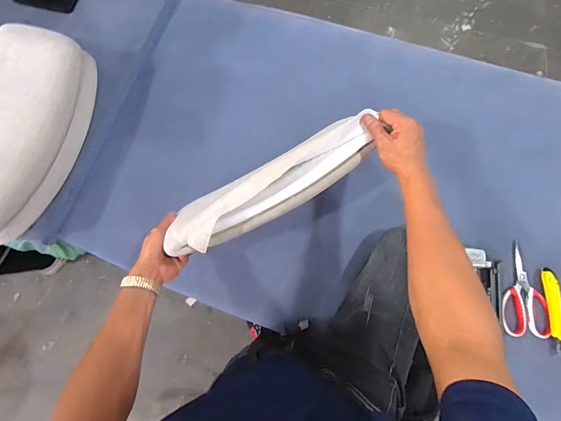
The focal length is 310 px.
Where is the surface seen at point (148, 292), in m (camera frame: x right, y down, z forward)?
(-0.212, 0.128, 0.514)

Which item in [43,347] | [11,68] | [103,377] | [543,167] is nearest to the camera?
[103,377]

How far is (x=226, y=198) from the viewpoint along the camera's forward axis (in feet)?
1.65

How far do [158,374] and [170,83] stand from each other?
1.18 meters

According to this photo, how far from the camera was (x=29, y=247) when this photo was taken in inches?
38.69

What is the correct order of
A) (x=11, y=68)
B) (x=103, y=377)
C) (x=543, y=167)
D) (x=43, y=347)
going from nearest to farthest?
(x=103, y=377) < (x=11, y=68) < (x=543, y=167) < (x=43, y=347)

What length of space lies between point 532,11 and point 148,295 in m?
2.44

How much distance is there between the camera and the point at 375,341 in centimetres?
53.9

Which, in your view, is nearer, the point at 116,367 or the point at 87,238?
the point at 116,367

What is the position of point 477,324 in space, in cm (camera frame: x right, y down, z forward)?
(20.4, 11.5, 33.8)

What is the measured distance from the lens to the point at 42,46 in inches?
23.02

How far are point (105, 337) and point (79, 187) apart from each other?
0.40 meters

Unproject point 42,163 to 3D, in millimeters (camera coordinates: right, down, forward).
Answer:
(-475, -96, 614)

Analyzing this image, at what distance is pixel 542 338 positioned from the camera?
66.2 cm

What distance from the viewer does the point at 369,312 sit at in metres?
0.56

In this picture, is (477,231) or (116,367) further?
(477,231)

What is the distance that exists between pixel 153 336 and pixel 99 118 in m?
1.02

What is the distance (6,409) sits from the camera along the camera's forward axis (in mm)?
1345

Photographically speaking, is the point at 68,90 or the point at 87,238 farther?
the point at 87,238

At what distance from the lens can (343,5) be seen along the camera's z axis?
5.473 feet

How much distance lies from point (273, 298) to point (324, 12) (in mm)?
1647

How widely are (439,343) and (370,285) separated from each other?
234 millimetres

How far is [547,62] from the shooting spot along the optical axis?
1626 mm
